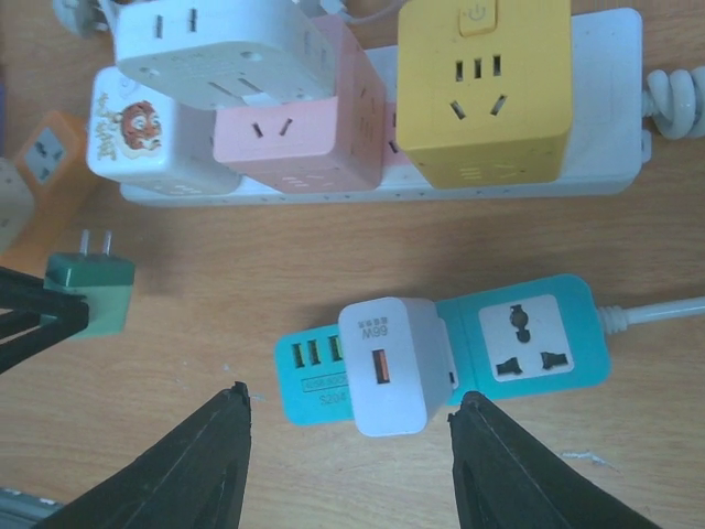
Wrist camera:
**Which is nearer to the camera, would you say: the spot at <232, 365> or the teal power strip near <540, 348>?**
Going with the teal power strip near <540, 348>.

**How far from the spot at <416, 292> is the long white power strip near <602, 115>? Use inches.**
Roughly 5 inches in a straight line.

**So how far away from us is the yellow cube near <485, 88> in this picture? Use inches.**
About 6 inches from the camera.

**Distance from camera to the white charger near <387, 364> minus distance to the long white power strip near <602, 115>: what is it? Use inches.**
Something like -1 inch.

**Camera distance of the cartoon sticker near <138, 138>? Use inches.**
Somewhere near 8 inches.

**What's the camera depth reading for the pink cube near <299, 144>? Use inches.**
The pink cube near <299, 144> sits about 7 inches away.

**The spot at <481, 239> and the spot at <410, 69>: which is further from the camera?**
the spot at <481, 239>

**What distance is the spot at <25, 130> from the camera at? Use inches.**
About 15 inches.

